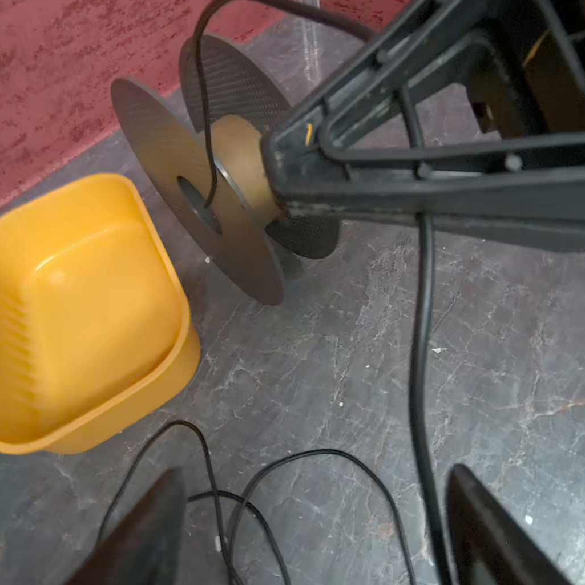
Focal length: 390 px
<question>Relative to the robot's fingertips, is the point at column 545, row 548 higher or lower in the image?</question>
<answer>Lower</answer>
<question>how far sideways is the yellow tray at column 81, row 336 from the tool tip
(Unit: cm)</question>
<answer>Left 22.5 cm</answer>
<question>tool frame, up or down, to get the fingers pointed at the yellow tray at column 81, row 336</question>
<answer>Down</answer>
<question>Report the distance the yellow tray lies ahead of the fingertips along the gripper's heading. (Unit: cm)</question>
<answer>Roughly 25.2 cm</answer>
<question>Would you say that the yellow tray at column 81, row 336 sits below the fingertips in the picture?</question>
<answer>No</answer>
